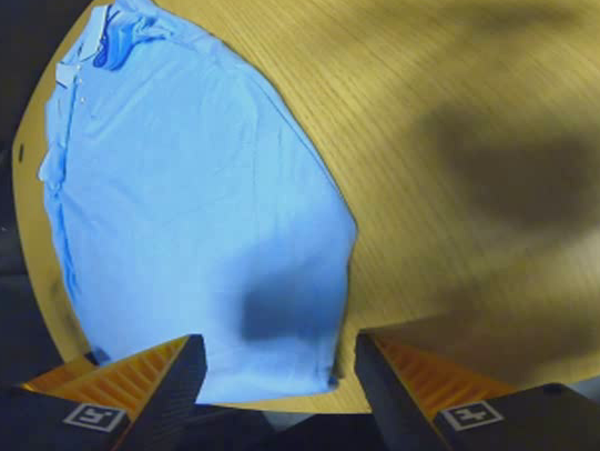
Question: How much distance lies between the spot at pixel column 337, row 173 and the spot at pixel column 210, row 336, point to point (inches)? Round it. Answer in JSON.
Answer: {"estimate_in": 6}

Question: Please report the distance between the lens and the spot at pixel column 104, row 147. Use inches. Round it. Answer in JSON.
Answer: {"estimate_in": 12}

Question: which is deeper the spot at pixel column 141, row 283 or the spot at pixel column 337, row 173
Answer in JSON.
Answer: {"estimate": "spot at pixel column 141, row 283"}

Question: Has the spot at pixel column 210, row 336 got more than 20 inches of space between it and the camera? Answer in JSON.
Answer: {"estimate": false}

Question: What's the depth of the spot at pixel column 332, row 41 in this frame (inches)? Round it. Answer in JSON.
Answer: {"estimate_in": 7}

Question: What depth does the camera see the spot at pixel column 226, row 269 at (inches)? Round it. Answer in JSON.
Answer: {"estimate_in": 9}

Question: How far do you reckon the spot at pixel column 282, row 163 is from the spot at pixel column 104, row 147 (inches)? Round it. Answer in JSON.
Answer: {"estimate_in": 9}

